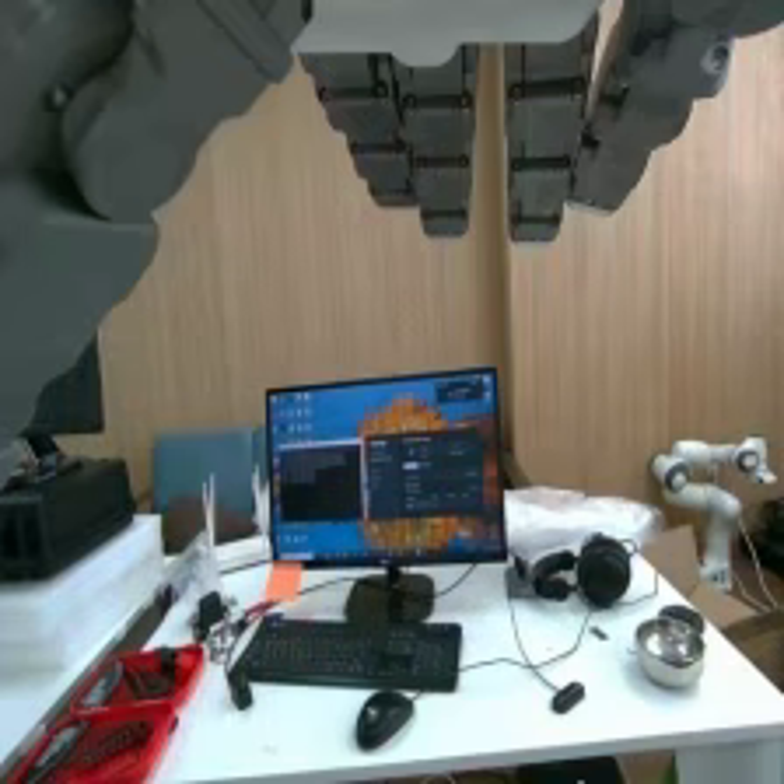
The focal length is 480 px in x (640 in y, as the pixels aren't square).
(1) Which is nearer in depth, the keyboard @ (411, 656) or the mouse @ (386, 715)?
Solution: mouse
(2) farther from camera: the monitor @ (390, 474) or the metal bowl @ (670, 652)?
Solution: monitor
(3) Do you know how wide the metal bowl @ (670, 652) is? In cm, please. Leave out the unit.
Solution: 10.2
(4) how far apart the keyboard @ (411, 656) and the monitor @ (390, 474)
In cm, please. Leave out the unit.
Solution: 30.1
